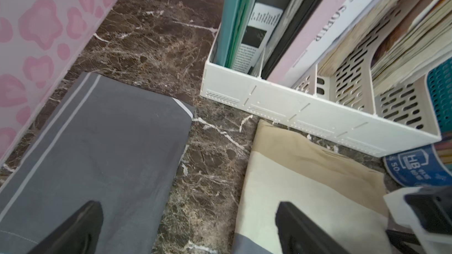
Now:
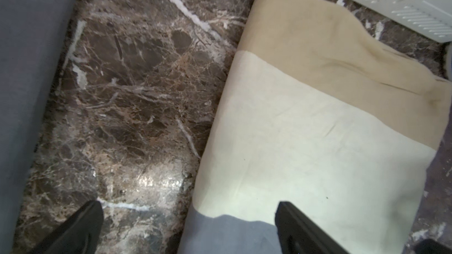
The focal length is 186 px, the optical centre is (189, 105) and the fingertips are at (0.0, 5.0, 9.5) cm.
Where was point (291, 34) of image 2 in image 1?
[276, 144]
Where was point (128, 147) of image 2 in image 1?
[206, 209]
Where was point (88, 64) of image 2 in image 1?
[189, 163]
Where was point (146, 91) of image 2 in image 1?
[215, 178]
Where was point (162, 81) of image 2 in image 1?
[223, 173]
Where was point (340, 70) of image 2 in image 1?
[306, 162]
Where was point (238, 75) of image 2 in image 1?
[252, 162]
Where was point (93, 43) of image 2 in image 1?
[191, 154]
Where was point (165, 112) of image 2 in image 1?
[225, 190]
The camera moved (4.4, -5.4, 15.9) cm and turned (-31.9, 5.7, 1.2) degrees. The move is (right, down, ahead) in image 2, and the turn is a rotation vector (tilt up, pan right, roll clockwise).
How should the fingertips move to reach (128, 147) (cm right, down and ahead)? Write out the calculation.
Match in image 1: (206, 209)
Lens distortion: small
Corrected for the turn = (206, 209) rotated by (31.9, -5.7, -1.2) degrees = (187, 96)
Shift in x = 187 − 128 = 59 px
Pixels from centre = 187 − 189 = -2 px
Depth = (focal length × move right − pixels from centre × move ahead) / shift = (186 × 4.4 − (-2) × 15.9) / 59 = (818.4 − (-31.8)) / 59 = 850.2 / 59 = 14.4 cm
Right of the camera ≈ -4.8 cm
Down from the camera ≈ 3.1 cm
Offset = (right, down, depth) − fingertips = (-4.8, 3.1, 14.4) − (0.0, 5.0, 9.5) = (-4.8, -1.9, 4.9) cm
Would closing now pinch that exact spot? no
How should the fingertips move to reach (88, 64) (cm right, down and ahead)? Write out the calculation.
Match in image 1: (189, 163)
Lens distortion: small
Corrected for the turn = (189, 163) rotated by (31.9, -5.7, -1.2) degrees = (170, 57)
Shift in x = 170 − 88 = 82 px
Pixels from centre = 170 − 189 = -19 px
Depth = (focal length × move right − pixels from centre × move ahead) / shift = (186 × 4.4 − (-19) × 15.9) / 82 = (818.4 − (-302.1)) / 82 = 1120.5 / 82 = 13.7 cm
Right of the camera = (x − centre x) × depth / focal length = (88 − 189) × 13.7 / 186 = -7.4 cm
Down from the camera = (y − centre y) × depth / focal length = (64 − 105) × 13.7 / 186 = -3.0 cm
Offset = (right, down, depth) − fingertips = (-7.4, -3.0, 13.7) − (0.0, 5.0, 9.5) = (-7.4, -8.0, 4.2) cm
Would closing now pinch that exact spot? no
